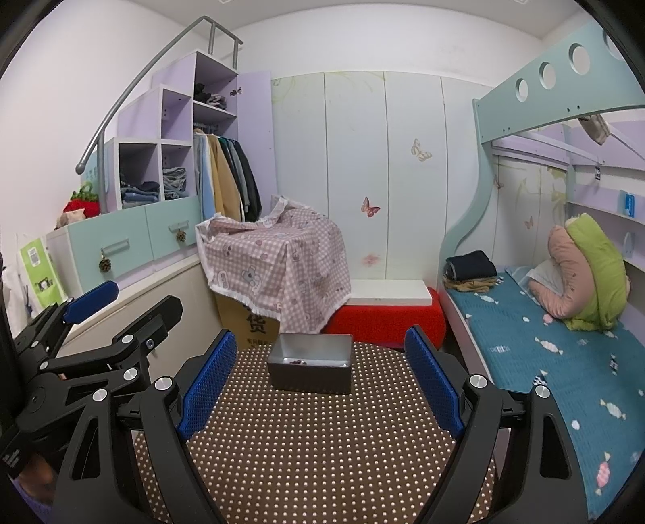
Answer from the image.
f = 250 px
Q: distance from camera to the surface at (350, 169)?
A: The surface at (350, 169) sits about 152.6 cm away.
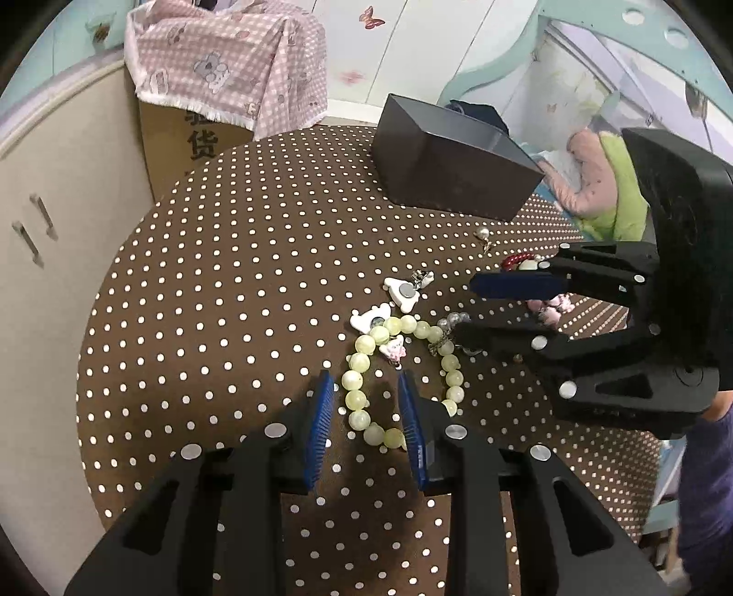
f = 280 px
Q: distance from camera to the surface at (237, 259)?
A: The surface at (237, 259) sits about 15.2 cm away.
